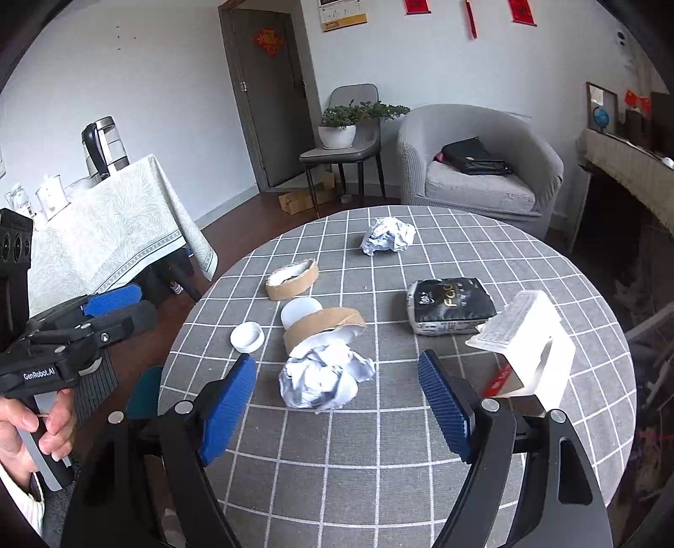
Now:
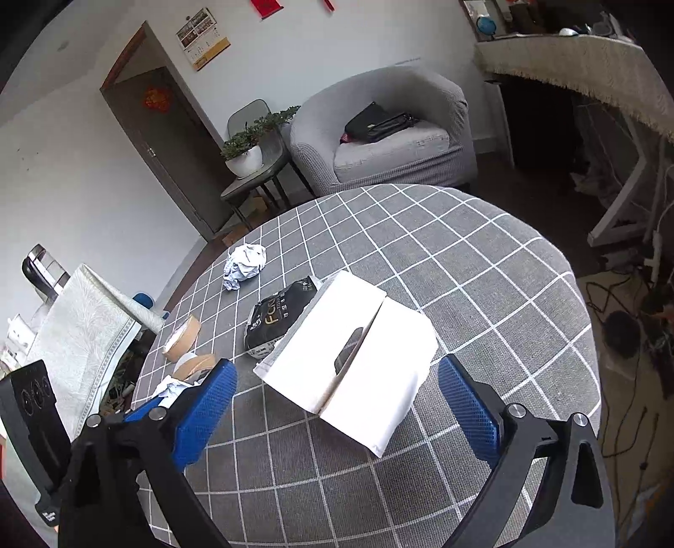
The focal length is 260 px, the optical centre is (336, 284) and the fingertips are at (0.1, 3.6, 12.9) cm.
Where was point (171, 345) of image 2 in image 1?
[281, 281]
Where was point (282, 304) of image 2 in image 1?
[461, 293]
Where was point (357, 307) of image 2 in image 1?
[549, 321]
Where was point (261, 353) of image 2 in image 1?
[431, 329]
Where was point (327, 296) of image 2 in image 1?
[536, 304]
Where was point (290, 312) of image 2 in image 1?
[468, 303]
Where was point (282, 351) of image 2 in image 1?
[514, 336]
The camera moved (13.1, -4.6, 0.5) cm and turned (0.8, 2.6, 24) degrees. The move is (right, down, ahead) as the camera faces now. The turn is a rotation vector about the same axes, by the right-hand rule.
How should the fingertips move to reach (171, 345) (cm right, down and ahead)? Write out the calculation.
In image 1: (281, 281)
Lens distortion: too large to triangulate
Depth ~ 26.3 cm
Right of the camera ~ -20.1 cm
Down from the camera ~ 7.4 cm
Offset = (right, down, depth) - fingertips = (-20.1, 7.4, 26.3) - (0.1, 3.6, 12.9) = (-20.2, 3.8, 13.4) cm
Between the fingers? no
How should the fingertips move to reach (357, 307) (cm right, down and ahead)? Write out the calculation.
In image 1: (549, 321)
Lens distortion: too large to triangulate
Depth ~ 13.6 cm
Right of the camera = (x - centre x) * depth / focal length = (357 - 336) * 13.6 / 260 = 1.1 cm
Down from the camera = (y - centre y) * depth / focal length = (307 - 284) * 13.6 / 260 = 1.2 cm
Offset = (right, down, depth) - fingertips = (1.1, 1.2, 13.6) - (0.1, 3.6, 12.9) = (1.0, -2.4, 0.7) cm
Between the fingers? no
